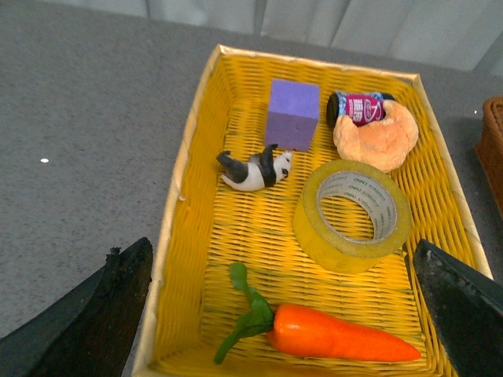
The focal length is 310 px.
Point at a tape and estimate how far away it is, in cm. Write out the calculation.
Location: (355, 181)
Edges: (300, 246), (396, 184)
Apparent size = sqrt((396 - 300)^2 + (246 - 184)^2) = 114 px
Real size ≈ 11.8 cm
Distance = focal length * real size / apparent size = 310 * 11.8 / 114 = 32.1 cm
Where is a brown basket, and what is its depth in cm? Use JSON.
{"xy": [490, 148], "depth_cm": 39.4}
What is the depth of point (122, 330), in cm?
8.2
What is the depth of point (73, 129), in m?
0.385
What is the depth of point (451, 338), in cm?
8.4
